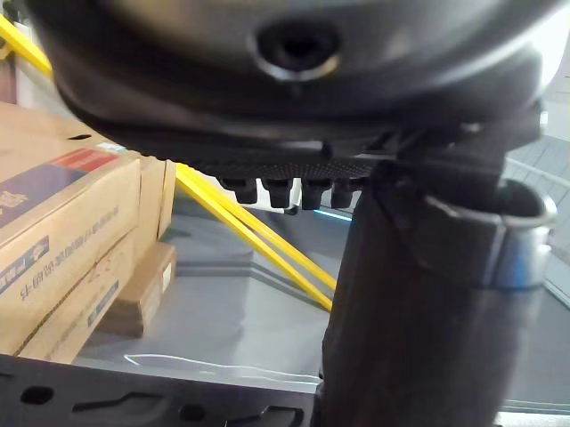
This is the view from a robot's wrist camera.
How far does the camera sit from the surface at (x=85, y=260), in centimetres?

Approx. 51.1 cm.

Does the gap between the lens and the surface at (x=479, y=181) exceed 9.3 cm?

No.

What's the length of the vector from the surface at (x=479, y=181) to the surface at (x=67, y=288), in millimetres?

Approx. 617 mm.

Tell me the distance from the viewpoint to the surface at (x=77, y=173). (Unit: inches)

Approx. 19.8 in.

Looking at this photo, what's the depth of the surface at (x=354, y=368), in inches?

Approx. 2.5 in.

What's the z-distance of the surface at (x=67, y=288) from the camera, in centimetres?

Approx. 46.8 cm.

